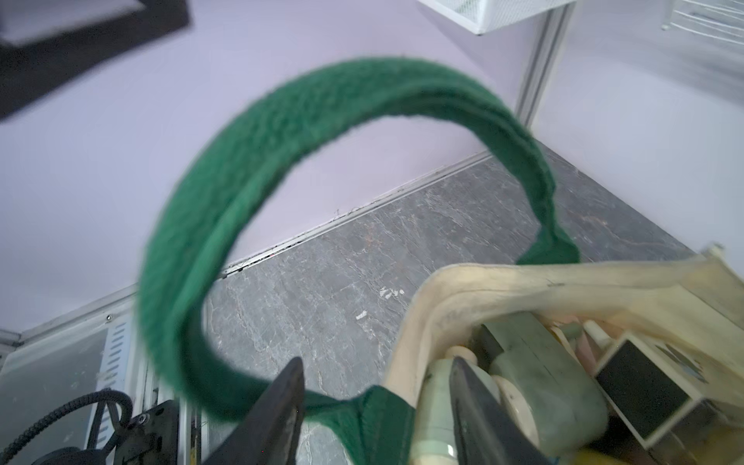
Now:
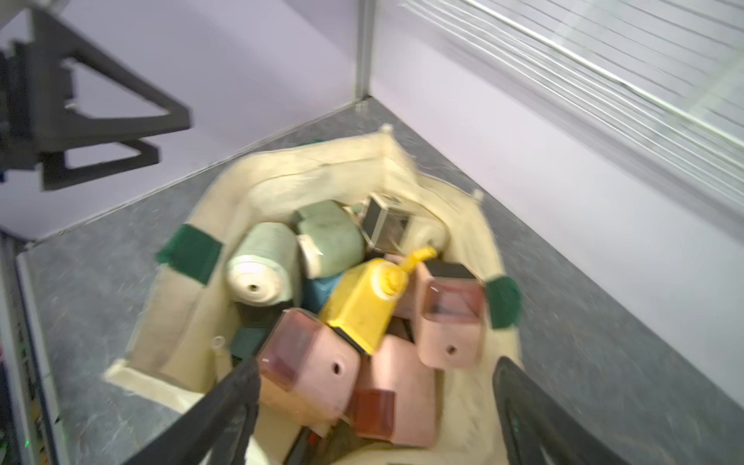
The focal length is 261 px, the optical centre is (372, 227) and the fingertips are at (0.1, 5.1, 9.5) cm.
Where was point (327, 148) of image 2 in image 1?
[577, 270]
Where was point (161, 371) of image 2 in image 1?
out of view
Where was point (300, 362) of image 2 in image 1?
out of view
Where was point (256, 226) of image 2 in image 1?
[440, 361]
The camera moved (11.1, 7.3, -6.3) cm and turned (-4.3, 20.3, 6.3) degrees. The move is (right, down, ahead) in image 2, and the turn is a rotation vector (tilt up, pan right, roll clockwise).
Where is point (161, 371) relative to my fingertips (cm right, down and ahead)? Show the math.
In image 1: out of view, so can't triangulate
Estimated depth ≈ 18.6 cm
Right of the camera ≈ -15.1 cm
Down from the camera ≈ 9.6 cm
From the fingertips = (right, down, depth) - fingertips = (-15.1, 9.6, 18.6) - (0.1, 5.1, 9.5) = (-15.2, 4.5, 9.1) cm
Would the fingertips close on that exact spot? no
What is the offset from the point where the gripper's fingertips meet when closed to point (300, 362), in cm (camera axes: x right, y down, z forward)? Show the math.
In image 1: out of view, so can't triangulate
Estimated depth ≈ 21.4 cm
Right of the camera ≈ -5.9 cm
Down from the camera ≈ 10.3 cm
From the fingertips = (right, down, depth) - fingertips = (-5.9, 10.3, 21.4) - (0.1, 5.1, 9.5) = (-6.0, 5.2, 11.9) cm
Would the fingertips close on that exact spot? no
